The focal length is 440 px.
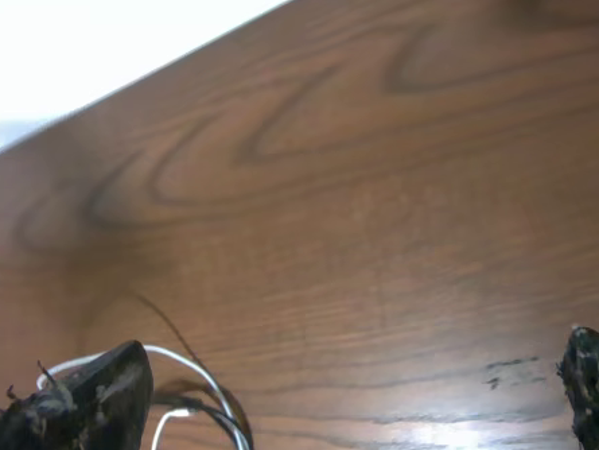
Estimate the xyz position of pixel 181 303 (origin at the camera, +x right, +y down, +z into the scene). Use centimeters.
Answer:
(-10.3, 7.0, 40.0)

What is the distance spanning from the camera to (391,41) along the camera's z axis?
1.006 ft

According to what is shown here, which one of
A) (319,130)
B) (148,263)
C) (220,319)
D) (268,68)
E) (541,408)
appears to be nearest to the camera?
(541,408)

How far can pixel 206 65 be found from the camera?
38.5 cm

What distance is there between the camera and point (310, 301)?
1.112 feet

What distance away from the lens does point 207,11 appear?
34.2 cm

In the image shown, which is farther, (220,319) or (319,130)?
(220,319)

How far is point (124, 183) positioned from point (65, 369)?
0.679 ft

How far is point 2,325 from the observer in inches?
20.70

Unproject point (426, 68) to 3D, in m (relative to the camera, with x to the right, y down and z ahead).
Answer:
(0.088, -0.109, 0.294)

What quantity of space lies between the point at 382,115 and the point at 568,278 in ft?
0.538

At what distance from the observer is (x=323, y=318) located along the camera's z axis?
0.334 m

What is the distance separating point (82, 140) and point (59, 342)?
0.688 feet

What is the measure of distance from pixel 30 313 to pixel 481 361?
1.526 ft

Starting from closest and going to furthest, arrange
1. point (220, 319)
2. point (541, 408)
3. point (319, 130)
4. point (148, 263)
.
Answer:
point (541, 408) < point (319, 130) < point (220, 319) < point (148, 263)

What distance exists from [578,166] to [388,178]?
121mm

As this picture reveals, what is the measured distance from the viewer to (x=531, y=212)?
0.863 feet

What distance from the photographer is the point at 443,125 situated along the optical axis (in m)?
0.289

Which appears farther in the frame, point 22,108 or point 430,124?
point 22,108

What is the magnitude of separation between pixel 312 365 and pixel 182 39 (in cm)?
28.7

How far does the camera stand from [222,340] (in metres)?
0.379

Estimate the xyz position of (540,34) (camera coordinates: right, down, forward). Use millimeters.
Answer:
(152, -121, 259)

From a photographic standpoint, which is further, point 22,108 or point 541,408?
point 22,108
